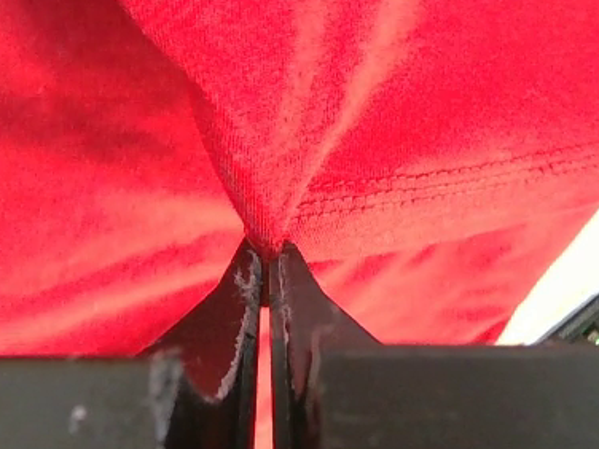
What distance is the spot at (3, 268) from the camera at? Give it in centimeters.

About 16.7 centimeters

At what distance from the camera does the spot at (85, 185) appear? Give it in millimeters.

About 166 millimeters

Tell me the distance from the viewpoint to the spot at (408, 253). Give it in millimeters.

About 264 millimeters

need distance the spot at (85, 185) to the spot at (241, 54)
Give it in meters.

About 0.060 meters

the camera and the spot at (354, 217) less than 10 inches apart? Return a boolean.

True

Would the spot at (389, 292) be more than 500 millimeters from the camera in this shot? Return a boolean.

False

